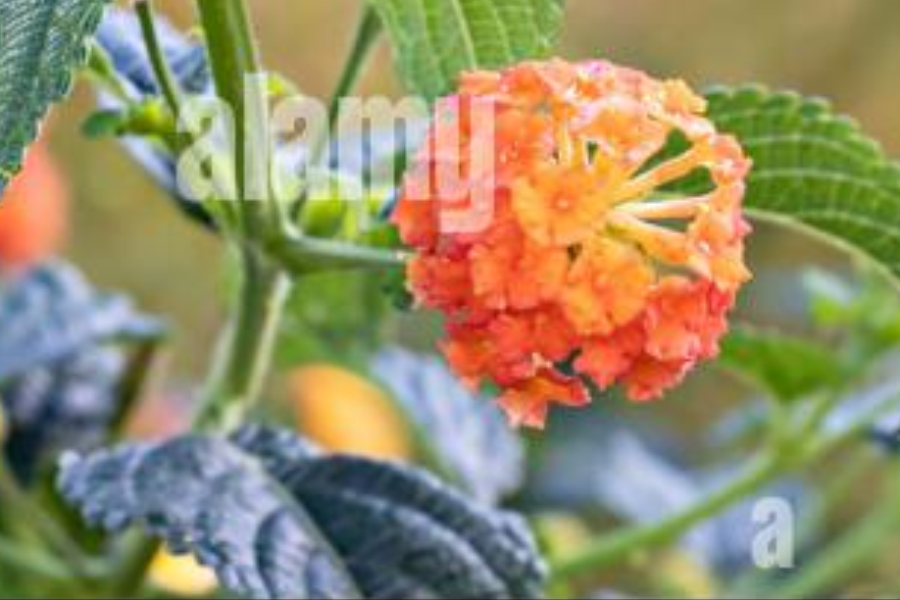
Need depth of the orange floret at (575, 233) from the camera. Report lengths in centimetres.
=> 30.9
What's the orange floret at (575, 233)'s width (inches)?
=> 1.4
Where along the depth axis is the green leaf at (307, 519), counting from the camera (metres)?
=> 0.353
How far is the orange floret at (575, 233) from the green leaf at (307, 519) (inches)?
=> 2.4
